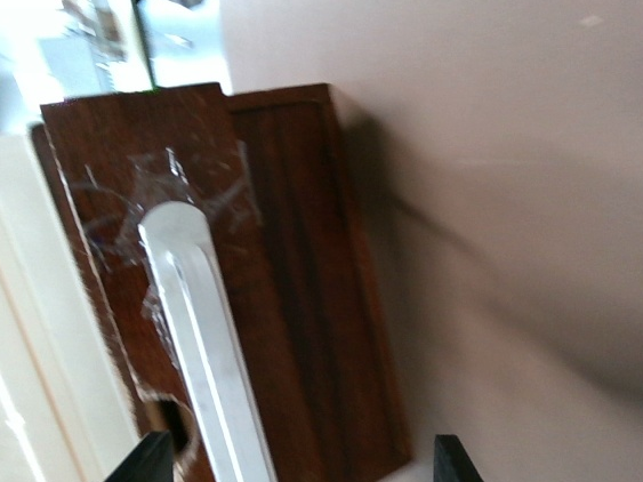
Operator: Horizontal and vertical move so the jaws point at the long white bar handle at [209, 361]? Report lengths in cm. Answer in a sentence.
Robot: That's 4.4 centimetres left and 0.7 centimetres up.
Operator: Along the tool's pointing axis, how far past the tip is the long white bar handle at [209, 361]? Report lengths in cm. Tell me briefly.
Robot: About 4.1 centimetres, forward only.
